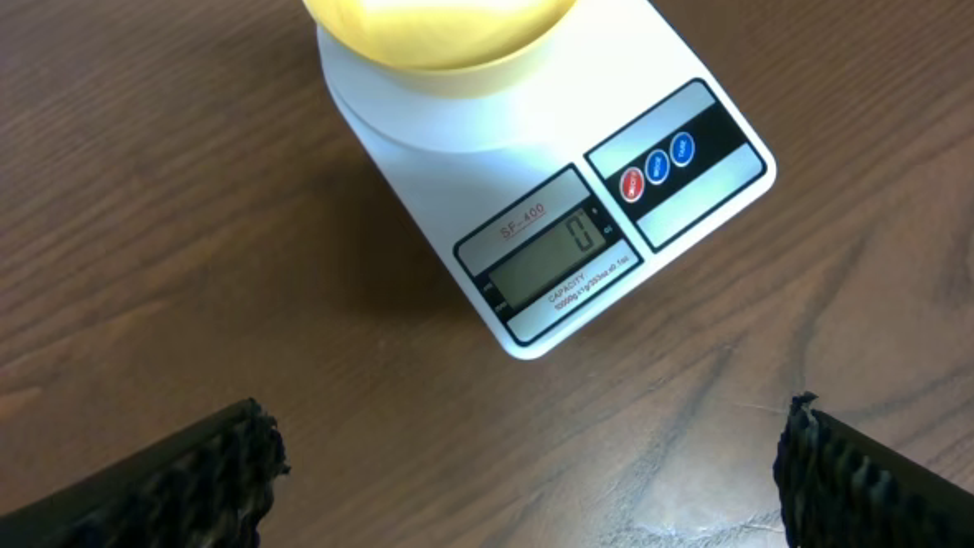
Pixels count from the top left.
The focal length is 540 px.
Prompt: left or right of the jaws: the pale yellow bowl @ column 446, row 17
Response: left

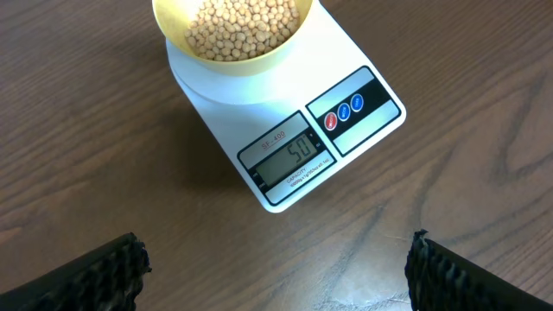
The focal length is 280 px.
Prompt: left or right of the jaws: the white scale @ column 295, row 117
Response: right

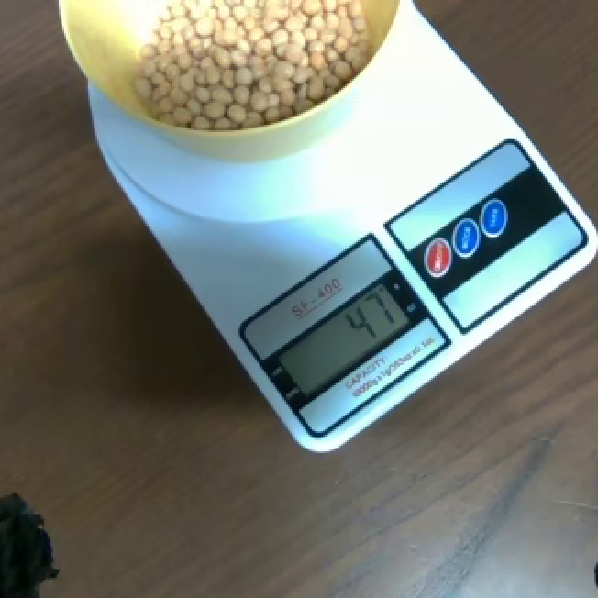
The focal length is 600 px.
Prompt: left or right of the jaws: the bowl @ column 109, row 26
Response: left

